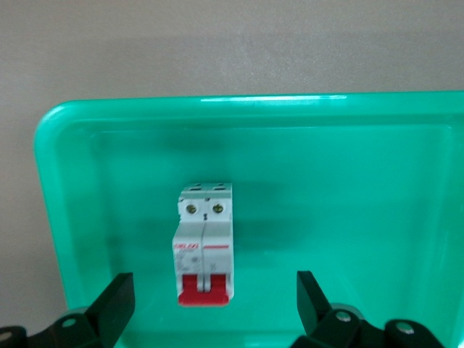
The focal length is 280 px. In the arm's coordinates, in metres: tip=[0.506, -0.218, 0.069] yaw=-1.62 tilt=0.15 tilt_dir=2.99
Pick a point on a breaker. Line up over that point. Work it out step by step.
Breaker: pixel (204, 237)
Going straight down, the gripper lands at: (216, 264)
Offset right in the image ≈ -0.009 m
Offset up in the image ≈ 0.017 m
Image right, in the arm's axes = (cos(yaw), sin(yaw)) = (cos(-1.62), sin(-1.62)) = (-0.049, -0.999)
Image up, in the arm's axes = (-sin(yaw), cos(yaw)) = (0.999, -0.049)
Move = offset right × image right + offset up × image up = -0.009 × (-0.049, -0.999) + 0.017 × (0.999, -0.049) = (0.017, 0.008) m
Target = tip + move = (0.506, -0.218) + (0.017, 0.008) = (0.523, -0.210) m
Distance to move = √(0.017² + 0.008²) = 0.019 m
Lined up before the move (within 0.02 m)? 0.019 < 0.02, so yes
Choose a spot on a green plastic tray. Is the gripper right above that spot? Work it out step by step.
Green plastic tray: pixel (346, 180)
Going straight down, the gripper lands at: (216, 264)
Offset right in the image ≈ 0.099 m
Offset up in the image ≈ 0.037 m
Image right, in the arm's axes = (cos(yaw), sin(yaw)) = (cos(-1.62), sin(-1.62)) = (-0.049, -0.999)
Image up, in the arm's axes = (-sin(yaw), cos(yaw)) = (0.999, -0.049)
Move = offset right × image right + offset up × image up = 0.099 × (-0.049, -0.999) + 0.037 × (0.999, -0.049) = (0.032, -0.101) m
Target = tip + move = (0.506, -0.218) + (0.032, -0.101) = (0.538, -0.319) m
Distance to move = √(0.032² + (-0.101)²) = 0.106 m
Lined up (within 0.02 m)? 0.106 ≥ 0.02, so no
